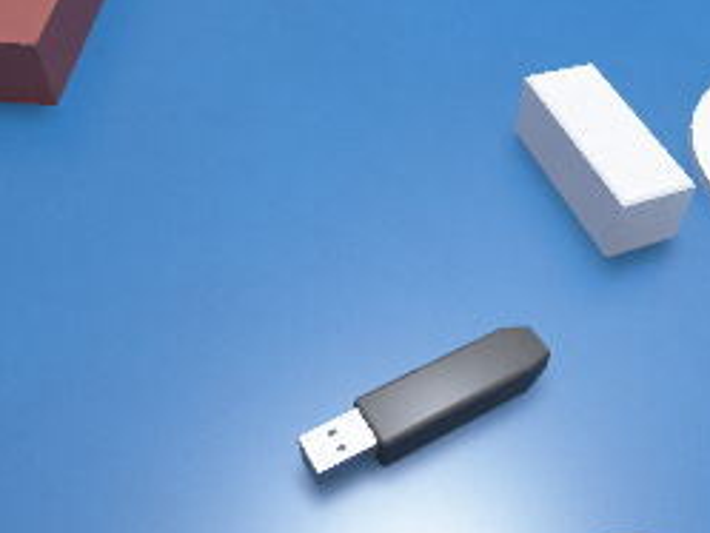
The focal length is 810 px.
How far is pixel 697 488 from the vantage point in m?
0.15

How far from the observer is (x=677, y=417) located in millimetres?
158

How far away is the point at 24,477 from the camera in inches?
6.10

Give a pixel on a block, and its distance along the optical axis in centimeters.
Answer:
(603,161), 18.0 centimeters

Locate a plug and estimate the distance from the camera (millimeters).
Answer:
[426, 403], 151 millimeters

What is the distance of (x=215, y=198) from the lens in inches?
7.85

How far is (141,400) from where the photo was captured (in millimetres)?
164
